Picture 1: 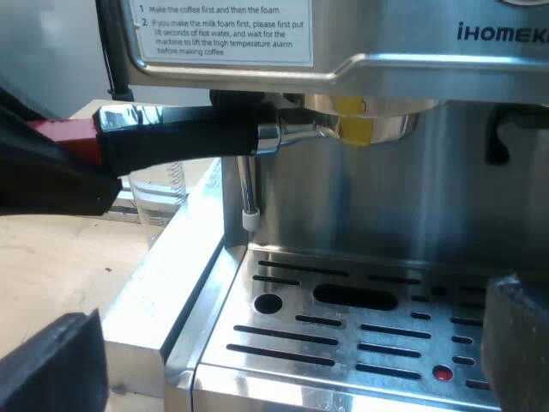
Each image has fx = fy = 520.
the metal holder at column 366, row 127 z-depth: 0.26 m
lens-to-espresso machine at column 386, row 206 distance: 0.35 m
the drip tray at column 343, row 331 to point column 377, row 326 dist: 0.02 m
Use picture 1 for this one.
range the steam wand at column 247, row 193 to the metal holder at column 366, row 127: 0.13 m
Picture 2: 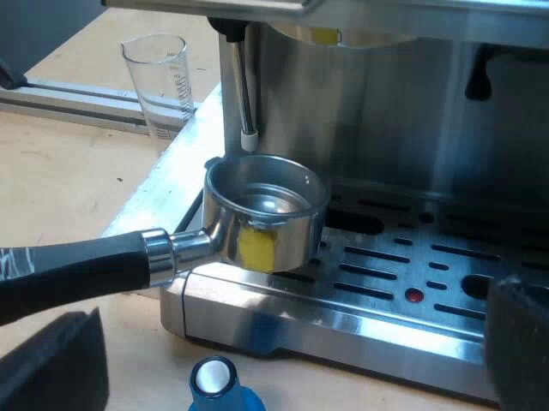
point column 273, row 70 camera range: 0.35 m
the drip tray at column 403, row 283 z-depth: 0.32 m
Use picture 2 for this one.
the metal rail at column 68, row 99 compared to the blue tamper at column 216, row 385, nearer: the blue tamper
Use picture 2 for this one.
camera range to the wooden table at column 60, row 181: 0.50 m
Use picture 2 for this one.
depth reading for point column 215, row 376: 0.27 m
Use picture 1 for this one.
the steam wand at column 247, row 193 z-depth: 0.36 m
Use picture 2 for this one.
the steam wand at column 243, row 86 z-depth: 0.35 m
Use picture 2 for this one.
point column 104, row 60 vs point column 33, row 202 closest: point column 33, row 202
